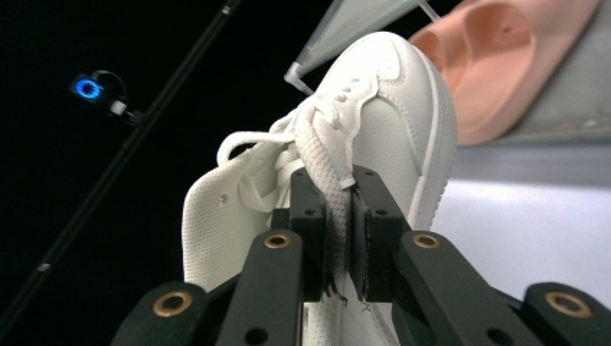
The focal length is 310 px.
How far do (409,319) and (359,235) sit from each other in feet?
0.08

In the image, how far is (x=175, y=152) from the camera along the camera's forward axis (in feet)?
3.75

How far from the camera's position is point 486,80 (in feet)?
1.14

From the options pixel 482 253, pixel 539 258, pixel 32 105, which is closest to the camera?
pixel 539 258

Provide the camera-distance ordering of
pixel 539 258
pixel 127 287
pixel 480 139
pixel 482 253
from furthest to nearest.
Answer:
pixel 127 287
pixel 480 139
pixel 482 253
pixel 539 258

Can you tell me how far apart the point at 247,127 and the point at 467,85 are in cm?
97.7

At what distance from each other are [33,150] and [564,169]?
1.28 metres

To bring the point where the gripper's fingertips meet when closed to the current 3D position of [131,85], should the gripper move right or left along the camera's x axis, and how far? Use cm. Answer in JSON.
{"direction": "left", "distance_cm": 59.9}

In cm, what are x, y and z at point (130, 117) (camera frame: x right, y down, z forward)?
(-59.8, -18.9, 106.8)

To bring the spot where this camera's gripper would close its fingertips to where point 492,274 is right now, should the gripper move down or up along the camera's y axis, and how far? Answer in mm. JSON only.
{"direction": "down", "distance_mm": 81}

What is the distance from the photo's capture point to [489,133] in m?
0.32

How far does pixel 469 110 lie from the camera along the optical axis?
0.34m

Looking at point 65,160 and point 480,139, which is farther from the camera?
point 65,160

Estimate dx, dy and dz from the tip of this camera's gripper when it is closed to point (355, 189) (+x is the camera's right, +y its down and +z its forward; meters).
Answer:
(0.006, -0.002, -0.020)

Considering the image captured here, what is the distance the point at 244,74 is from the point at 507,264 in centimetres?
113.2

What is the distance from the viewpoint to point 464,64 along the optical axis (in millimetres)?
398

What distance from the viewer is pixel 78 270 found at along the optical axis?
1051mm

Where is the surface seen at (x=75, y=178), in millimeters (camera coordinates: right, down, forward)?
(-756, 18, 1026)

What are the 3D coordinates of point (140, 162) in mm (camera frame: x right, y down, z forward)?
(-579, -36, 1099)

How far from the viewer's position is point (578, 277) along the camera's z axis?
218 mm

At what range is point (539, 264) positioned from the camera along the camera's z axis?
0.24 m

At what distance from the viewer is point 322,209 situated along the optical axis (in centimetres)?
8.3

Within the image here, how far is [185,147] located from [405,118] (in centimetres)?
112.4

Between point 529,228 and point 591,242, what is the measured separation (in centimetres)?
4.2

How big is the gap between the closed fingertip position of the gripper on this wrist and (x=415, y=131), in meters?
0.06

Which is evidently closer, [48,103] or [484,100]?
[484,100]

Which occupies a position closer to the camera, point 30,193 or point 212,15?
point 30,193
